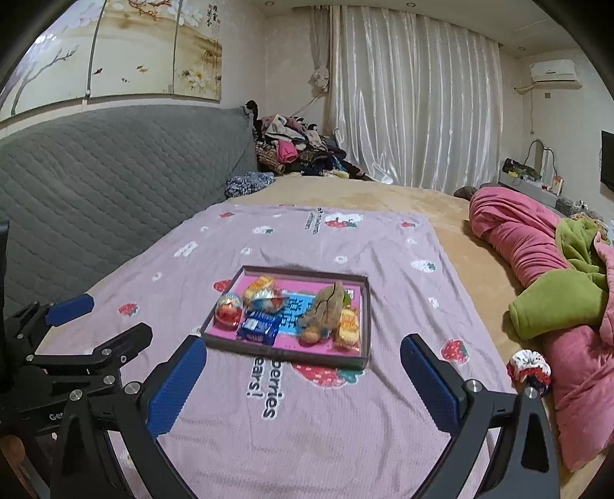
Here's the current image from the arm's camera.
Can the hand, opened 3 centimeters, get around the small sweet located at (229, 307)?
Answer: no
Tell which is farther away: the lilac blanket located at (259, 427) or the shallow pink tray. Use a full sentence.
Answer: Of the lilac blanket and the shallow pink tray, the camera is farther from the shallow pink tray.
